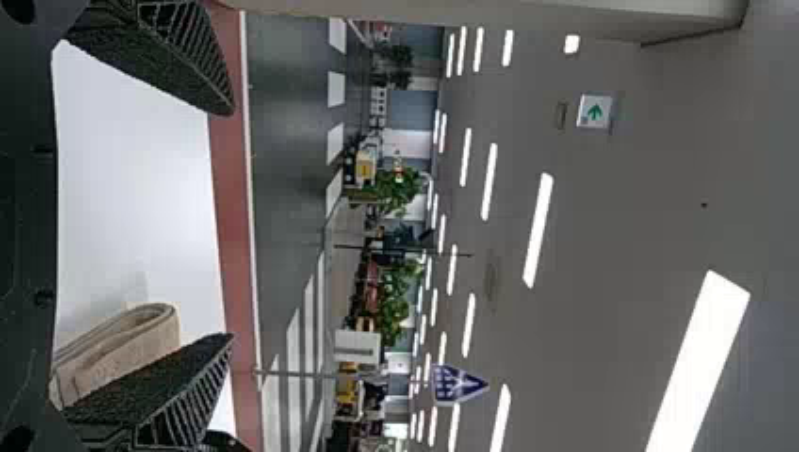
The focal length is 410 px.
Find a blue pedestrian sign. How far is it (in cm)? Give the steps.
Position in the image: (458, 387)
Edges: (432, 386), (487, 386)
Span in the image = 487 - 432 = 55 px
True span ≈ 48.7 cm
Depth = focal length * true span / span in the image = 410 * 48.7 / 55 = 363.0 cm
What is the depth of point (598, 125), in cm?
300.4
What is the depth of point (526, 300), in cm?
475.3
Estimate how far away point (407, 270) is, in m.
11.867
